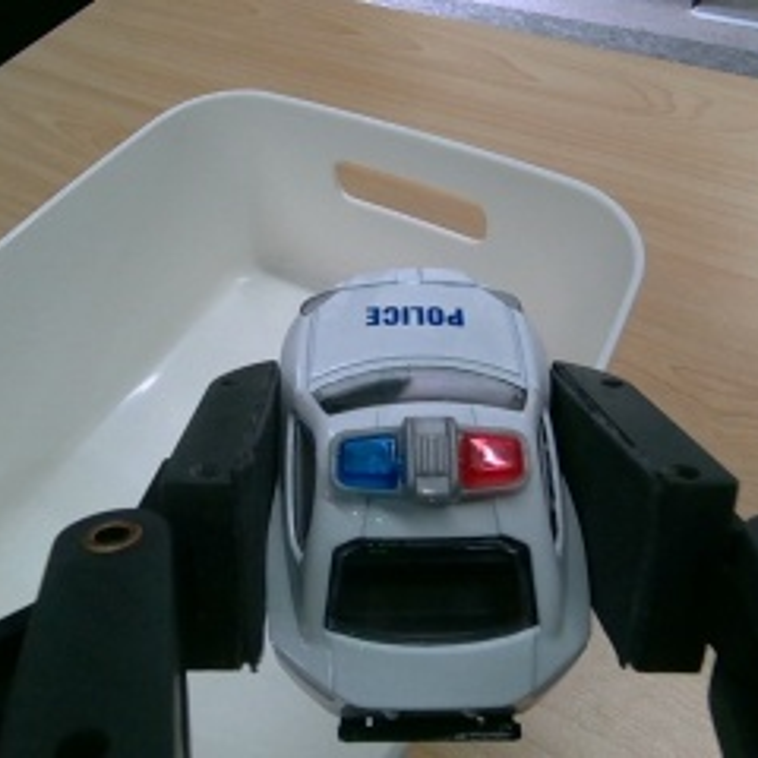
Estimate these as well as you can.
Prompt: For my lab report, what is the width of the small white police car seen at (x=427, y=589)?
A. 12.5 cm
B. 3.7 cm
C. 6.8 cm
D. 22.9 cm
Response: B.

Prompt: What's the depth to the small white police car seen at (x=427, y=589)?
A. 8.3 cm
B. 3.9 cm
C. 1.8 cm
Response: A.

